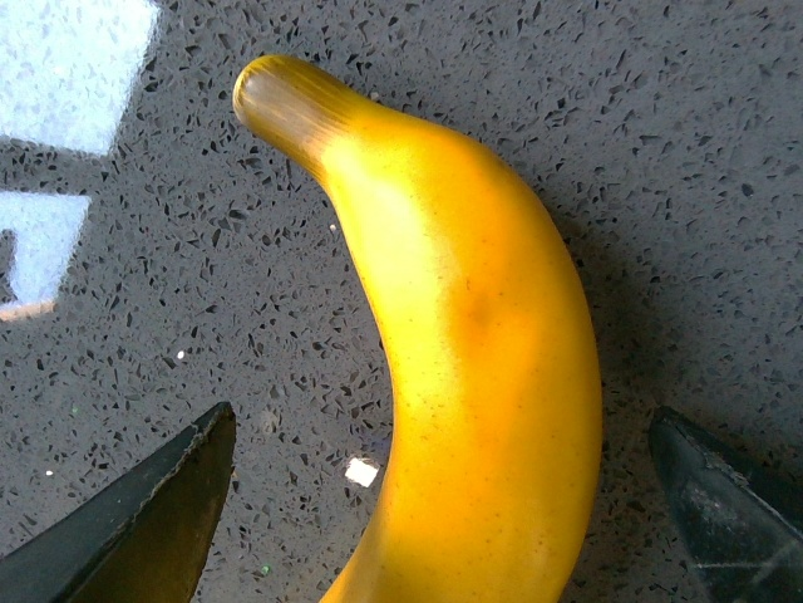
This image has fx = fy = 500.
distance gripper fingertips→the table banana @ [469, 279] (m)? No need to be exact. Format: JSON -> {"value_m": 0.03}
